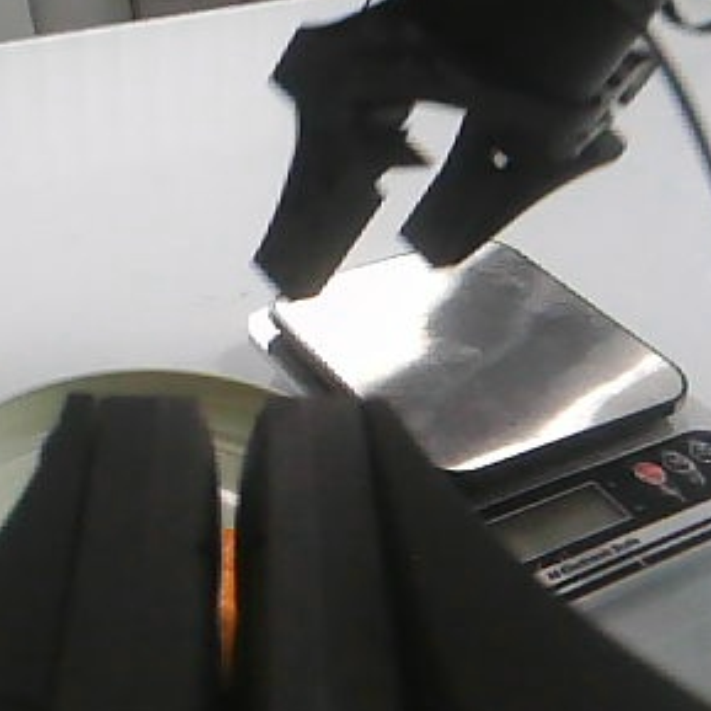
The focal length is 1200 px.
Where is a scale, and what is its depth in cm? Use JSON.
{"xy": [569, 431], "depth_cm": 47.2}
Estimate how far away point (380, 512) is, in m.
0.10
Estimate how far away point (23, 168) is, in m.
0.74
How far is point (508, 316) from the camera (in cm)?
53.9
